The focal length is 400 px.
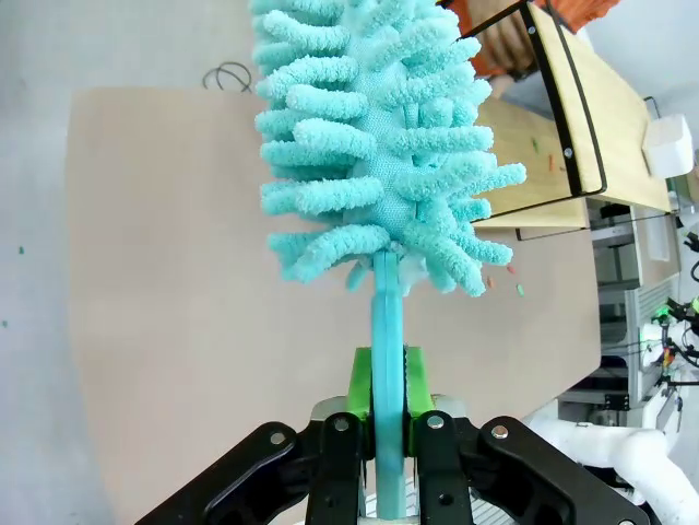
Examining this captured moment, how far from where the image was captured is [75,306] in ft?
1.21

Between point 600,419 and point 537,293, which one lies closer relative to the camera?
point 537,293

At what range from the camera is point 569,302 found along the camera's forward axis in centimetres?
89.9

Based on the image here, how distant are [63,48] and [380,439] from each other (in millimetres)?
1466

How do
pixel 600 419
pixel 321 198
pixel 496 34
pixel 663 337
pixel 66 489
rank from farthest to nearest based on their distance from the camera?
pixel 600 419, pixel 663 337, pixel 66 489, pixel 496 34, pixel 321 198

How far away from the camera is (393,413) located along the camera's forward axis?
4.35 inches

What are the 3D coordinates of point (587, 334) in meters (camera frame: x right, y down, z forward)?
(0.656, 0.182, 0.943)

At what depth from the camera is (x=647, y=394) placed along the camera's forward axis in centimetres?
164.7

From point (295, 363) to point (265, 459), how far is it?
0.43 meters

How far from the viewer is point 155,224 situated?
430 mm

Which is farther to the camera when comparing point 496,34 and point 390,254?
point 496,34

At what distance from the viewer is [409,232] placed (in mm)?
112

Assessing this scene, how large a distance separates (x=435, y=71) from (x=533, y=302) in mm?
804

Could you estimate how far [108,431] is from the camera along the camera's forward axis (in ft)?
1.21

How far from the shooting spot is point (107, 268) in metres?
0.39

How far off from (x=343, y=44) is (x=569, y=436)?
108.4 centimetres

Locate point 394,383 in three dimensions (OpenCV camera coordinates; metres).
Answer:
(0.013, 0.034, 0.114)

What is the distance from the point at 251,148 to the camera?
50.3 cm

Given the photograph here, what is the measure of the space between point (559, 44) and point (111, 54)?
4.403 feet

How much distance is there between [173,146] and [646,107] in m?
0.74

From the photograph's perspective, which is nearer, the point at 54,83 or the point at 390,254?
the point at 390,254

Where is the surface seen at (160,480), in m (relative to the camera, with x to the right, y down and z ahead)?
(-0.232, 0.259, 0.392)

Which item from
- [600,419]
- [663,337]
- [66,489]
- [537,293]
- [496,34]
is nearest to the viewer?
[496,34]
